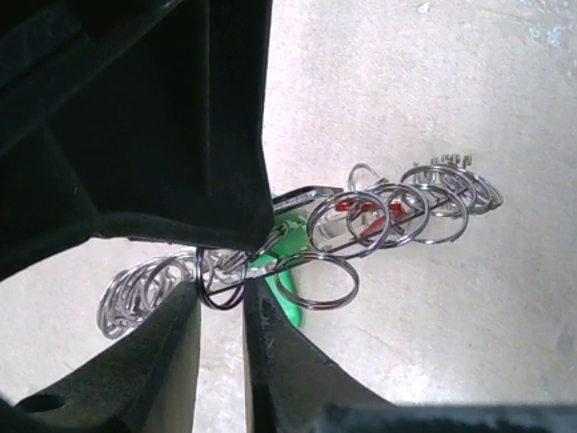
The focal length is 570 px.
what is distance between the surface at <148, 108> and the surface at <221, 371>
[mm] 221 mm
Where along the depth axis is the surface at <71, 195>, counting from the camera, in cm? 7.0 cm
